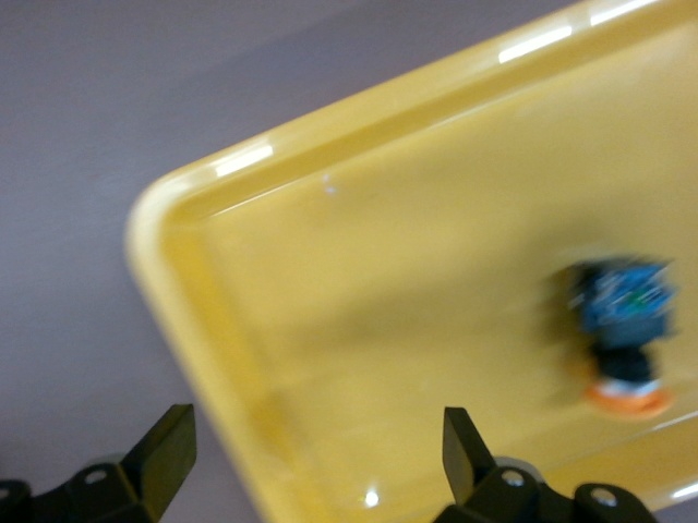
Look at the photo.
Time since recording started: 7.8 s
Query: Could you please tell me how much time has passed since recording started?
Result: 7.8 seconds have passed since recording started.
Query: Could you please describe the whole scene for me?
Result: A shiny yellow tray lies on a plain grey surface, with a small blurry object inside it that is blue and black with an orange end. Two black gripper fingers reach in from the bottom edge of the photo. Bright reflections show along the tray's rim.
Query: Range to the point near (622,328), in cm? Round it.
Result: 21
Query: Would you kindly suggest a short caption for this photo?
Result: Gripper above a yellow tray
